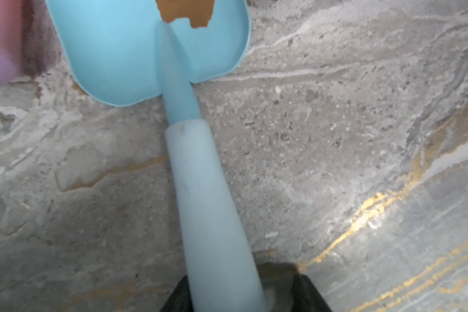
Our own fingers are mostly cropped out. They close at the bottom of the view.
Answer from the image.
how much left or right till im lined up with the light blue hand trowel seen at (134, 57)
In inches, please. Left 1.9 in.
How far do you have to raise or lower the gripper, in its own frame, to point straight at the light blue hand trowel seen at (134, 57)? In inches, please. Up 3.1 in.
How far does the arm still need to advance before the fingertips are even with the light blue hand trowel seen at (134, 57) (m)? 0.044 m.
